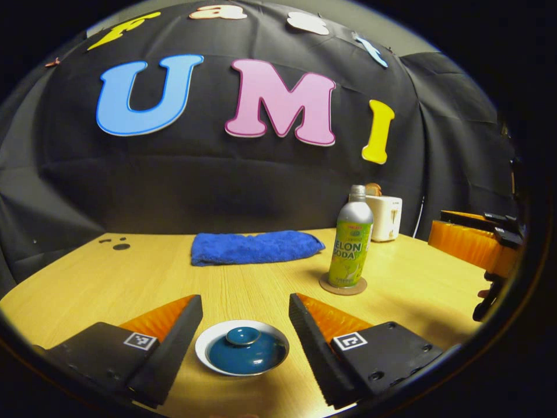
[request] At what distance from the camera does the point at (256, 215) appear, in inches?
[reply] Depth: 23.2 in.
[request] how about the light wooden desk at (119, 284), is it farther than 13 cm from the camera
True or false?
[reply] True.
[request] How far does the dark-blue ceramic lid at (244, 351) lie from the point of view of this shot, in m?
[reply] Estimated at 0.095 m.
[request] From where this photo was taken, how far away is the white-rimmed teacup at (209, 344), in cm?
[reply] It's about 10.4 cm away.
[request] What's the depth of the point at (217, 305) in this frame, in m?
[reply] The point at (217, 305) sits about 0.231 m away.
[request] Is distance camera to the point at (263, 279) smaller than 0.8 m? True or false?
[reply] True.
